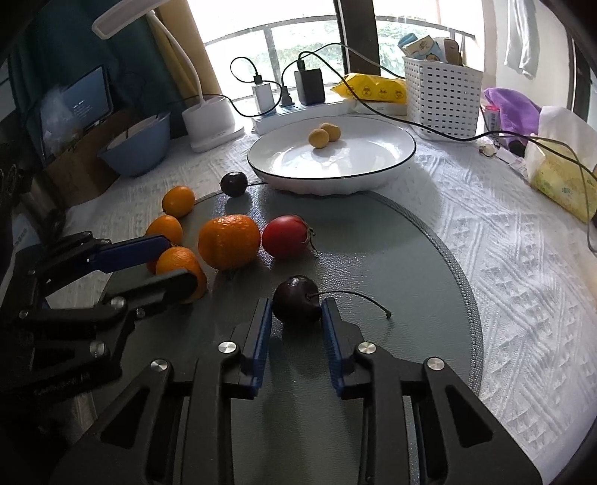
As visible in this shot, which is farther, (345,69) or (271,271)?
(345,69)

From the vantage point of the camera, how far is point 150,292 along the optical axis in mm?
100

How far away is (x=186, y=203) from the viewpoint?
0.694 feet

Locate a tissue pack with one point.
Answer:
[560,179]

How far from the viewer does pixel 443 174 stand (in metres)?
0.199

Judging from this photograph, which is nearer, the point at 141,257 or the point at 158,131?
the point at 141,257

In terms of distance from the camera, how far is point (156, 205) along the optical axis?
0.259 m

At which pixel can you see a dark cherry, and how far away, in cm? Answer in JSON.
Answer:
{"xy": [297, 304], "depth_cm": 11.4}

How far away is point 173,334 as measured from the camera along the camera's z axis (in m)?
0.134

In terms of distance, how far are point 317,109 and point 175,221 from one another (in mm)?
301

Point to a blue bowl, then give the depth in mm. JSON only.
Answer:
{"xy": [136, 144], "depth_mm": 289}

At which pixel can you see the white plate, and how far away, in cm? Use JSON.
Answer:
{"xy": [373, 157], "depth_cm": 22.5}

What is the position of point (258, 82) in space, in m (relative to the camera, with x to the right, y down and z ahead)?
(-0.065, -0.281, 0.325)

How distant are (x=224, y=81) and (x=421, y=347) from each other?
2099 millimetres

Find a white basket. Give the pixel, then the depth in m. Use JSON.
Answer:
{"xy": [442, 95], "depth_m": 0.200}

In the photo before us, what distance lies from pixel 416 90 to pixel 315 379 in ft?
1.113

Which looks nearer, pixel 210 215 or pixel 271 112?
pixel 210 215

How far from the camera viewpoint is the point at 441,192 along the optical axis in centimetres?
18.2

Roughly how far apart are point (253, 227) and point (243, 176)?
8.7 cm

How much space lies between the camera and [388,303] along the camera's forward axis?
12.5 centimetres

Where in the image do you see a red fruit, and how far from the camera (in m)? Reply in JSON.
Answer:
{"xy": [286, 236], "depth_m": 0.145}

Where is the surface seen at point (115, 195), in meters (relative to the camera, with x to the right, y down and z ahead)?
(-0.330, -0.089, 0.320)

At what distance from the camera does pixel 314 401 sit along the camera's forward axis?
0.096 m
